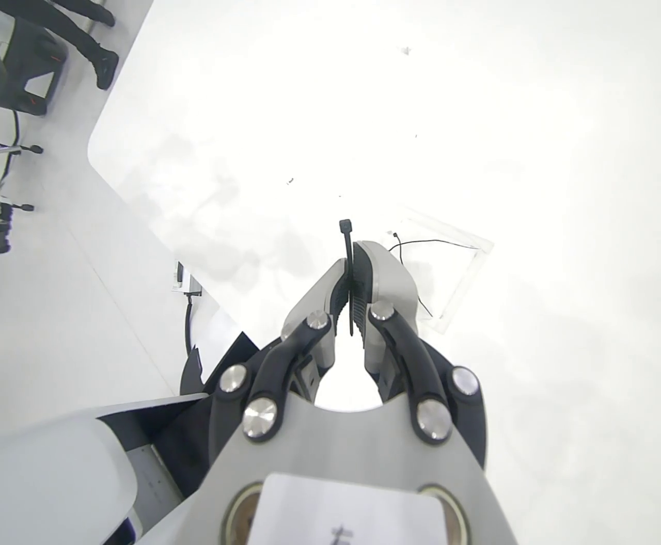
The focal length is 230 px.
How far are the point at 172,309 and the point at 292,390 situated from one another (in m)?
1.605

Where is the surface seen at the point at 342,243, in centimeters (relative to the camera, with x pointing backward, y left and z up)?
(-28.5, 1.0, 1.4)

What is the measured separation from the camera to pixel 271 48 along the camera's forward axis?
1.108 ft

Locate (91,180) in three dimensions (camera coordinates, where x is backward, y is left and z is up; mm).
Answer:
(-1625, 1828, 523)

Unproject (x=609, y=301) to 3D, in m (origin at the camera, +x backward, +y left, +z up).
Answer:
(-0.200, -0.225, -0.040)

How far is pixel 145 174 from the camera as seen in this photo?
0.411 m

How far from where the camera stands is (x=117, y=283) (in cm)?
147.6

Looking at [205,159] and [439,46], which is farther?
[205,159]

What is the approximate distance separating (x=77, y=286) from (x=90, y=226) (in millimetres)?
438

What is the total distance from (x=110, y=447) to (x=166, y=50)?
631 mm

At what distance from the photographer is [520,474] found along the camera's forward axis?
0.214m

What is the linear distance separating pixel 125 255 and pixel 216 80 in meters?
1.659

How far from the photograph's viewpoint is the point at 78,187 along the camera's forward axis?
5.496ft

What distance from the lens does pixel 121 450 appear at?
30.7cm

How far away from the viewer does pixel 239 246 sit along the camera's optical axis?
1.101 ft

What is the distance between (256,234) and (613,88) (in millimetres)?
407

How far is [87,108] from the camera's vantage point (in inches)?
65.49

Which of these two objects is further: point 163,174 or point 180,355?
point 180,355

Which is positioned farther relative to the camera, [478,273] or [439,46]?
[439,46]

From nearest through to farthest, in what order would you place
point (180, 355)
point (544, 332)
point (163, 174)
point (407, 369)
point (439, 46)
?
point (407, 369), point (544, 332), point (439, 46), point (163, 174), point (180, 355)

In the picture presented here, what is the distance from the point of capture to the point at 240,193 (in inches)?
13.44

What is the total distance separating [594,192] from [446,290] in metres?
0.155

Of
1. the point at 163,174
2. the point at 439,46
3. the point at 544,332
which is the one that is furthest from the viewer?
the point at 163,174
